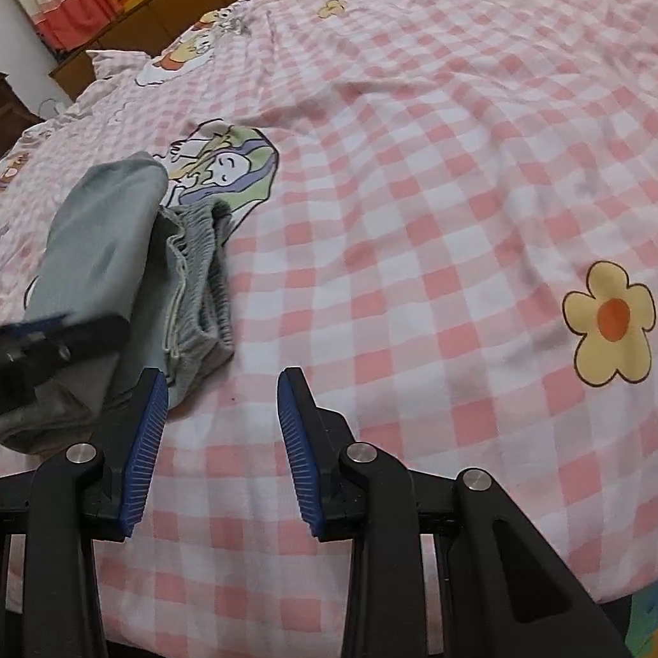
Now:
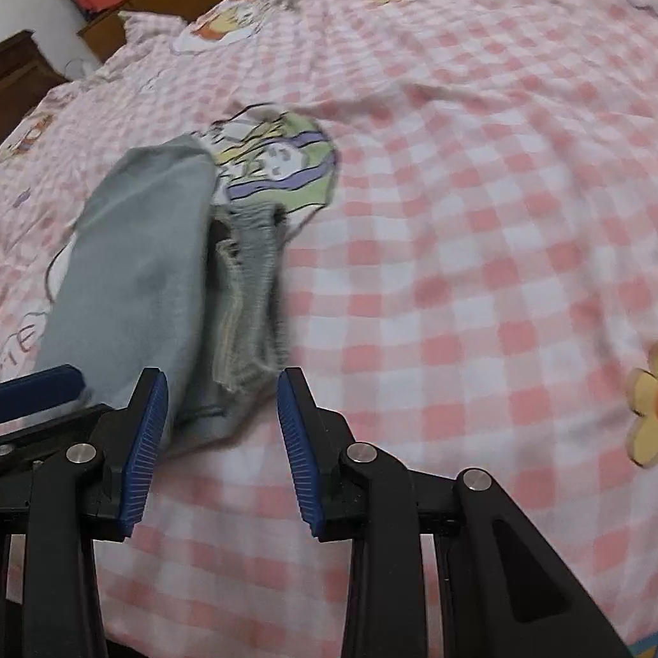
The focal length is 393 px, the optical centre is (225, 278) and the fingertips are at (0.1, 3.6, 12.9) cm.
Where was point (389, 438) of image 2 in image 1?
[324, 387]
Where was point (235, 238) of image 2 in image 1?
[182, 234]
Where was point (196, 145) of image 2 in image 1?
[146, 158]
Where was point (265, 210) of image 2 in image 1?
[207, 205]
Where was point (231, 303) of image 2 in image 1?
[177, 287]
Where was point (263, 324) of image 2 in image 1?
[205, 300]
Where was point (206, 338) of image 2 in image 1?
[158, 321]
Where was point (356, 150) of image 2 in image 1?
[295, 149]
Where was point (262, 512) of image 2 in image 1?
[212, 472]
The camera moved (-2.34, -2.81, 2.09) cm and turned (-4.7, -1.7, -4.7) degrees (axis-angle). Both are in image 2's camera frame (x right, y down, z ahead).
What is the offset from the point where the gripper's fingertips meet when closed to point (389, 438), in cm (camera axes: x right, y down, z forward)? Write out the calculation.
Same point in image 1: (324, 387)
Lens distortion: too large to triangulate
Estimated depth ≈ 14.1 cm
Right of the camera ≈ 6.7 cm
Down from the camera ≈ 6.5 cm
Offset = (right, down, depth) − fingertips = (6.7, 6.5, 14.1) − (0.1, 3.6, 12.9) = (6.6, 2.9, 1.2) cm
Between the fingers? no
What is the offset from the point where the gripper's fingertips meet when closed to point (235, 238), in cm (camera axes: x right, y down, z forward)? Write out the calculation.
Same point in image 1: (182, 234)
Lens distortion: small
Without the rotation = (182, 234) rotated by (4.7, 1.7, 4.7) degrees = (198, 198)
Shift in y = 198 − 238 = -40 px
Pixels from centre = 198 − 278 = -80 px
Depth = (focal length × move down − pixels from centre × move ahead) ÷ shift = (393 × (-2.81) − (-80) × 2.09) ÷ (-40) = (-1104.33 − (-167.2)) ÷ (-40) = -937.13 ÷ (-40) = 23.4 cm
Right of the camera = (x − centre x) × depth ÷ focal length = (235 − 225) × 23.4 ÷ 393 = 0.6 cm
Down from the camera = (y − centre y) × depth ÷ focal length = (238 − 278) × 23.4 ÷ 393 = -2.4 cm
Offset = (right, down, depth) − fingertips = (0.6, -2.4, 23.4) − (0.1, 3.6, 12.9) = (0.5, -6.0, 10.5) cm
Between the fingers? no
